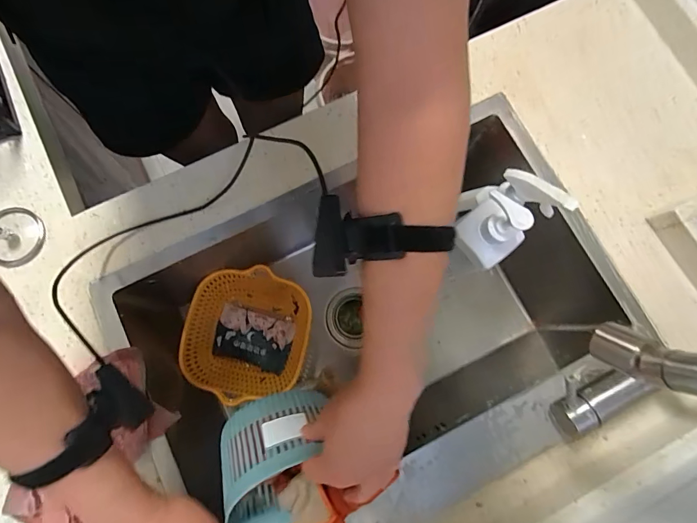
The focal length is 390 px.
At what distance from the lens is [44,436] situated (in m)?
0.288

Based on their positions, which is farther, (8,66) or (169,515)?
(8,66)

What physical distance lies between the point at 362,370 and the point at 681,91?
0.654m

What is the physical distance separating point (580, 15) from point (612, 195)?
29.3 cm

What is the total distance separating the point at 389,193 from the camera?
30.4 cm

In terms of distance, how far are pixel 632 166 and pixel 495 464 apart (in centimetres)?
45.9

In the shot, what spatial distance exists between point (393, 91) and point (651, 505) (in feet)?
1.571

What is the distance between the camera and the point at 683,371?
231 millimetres

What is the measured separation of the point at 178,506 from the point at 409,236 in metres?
0.346

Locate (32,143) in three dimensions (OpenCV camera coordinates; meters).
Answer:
(-0.446, -0.167, 0.516)

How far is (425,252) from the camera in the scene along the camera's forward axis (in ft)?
1.004

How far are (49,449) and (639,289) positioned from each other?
686 mm

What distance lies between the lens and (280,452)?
407 millimetres

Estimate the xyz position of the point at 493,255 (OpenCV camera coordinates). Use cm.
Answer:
(19.4, -0.9, 54.3)

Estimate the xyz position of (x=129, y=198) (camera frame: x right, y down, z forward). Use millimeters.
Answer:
(-306, -88, 521)

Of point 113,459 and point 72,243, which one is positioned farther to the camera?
point 72,243

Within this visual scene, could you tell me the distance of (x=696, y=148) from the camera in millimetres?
599

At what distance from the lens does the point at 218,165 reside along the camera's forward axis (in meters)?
0.542

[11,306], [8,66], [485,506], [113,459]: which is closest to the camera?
[11,306]

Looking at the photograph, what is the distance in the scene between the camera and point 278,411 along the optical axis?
17.65 inches

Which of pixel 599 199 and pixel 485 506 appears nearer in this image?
pixel 485 506

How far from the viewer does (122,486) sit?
345 mm

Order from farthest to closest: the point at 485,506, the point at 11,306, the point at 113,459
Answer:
the point at 485,506
the point at 113,459
the point at 11,306
